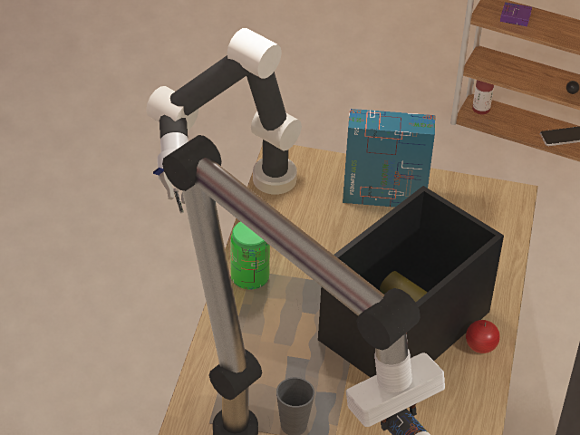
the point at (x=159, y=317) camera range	4.1 m
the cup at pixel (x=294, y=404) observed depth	2.7 m
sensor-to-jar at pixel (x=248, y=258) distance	2.9 m
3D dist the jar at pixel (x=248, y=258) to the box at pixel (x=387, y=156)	0.4 m
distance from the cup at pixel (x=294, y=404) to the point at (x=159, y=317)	1.5 m
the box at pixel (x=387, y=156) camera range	3.0 m
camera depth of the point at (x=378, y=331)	2.1 m
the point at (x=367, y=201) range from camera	3.1 m
